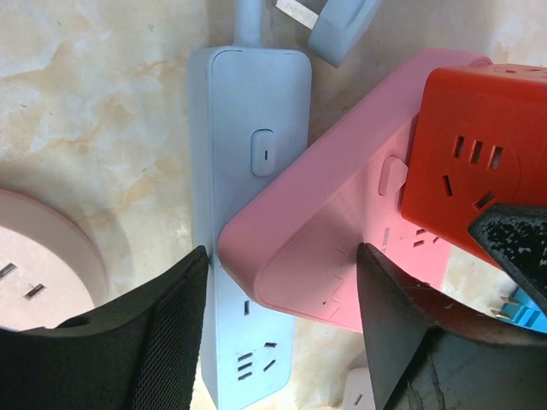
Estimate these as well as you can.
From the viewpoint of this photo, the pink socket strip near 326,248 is 134 mm away.
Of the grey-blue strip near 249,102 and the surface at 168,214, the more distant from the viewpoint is the surface at 168,214.
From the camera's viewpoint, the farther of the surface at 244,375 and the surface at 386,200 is the surface at 244,375.
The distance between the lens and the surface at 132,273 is 183 mm.
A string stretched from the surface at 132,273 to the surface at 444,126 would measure 153 mm.
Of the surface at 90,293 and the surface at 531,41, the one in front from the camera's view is the surface at 90,293.
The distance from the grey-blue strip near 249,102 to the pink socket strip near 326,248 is 59 mm.
